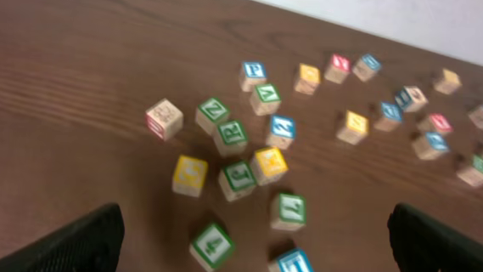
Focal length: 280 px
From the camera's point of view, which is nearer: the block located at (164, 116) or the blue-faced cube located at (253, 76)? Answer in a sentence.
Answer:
The closer one is the block.
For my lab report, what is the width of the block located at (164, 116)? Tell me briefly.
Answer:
Something like 4.1 cm.
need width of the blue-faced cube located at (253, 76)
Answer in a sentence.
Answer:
That'd be about 3.9 cm.
